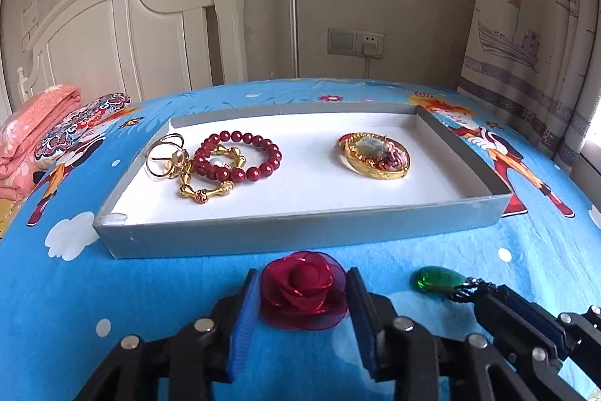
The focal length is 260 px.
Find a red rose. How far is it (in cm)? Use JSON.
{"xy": [301, 285], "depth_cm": 11.4}
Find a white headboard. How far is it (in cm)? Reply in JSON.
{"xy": [117, 34], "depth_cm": 60.0}
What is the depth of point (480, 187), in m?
0.18
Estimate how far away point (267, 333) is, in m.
0.12
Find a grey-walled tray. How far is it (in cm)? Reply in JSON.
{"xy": [162, 223], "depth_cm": 12.7}
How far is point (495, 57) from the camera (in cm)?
37.3
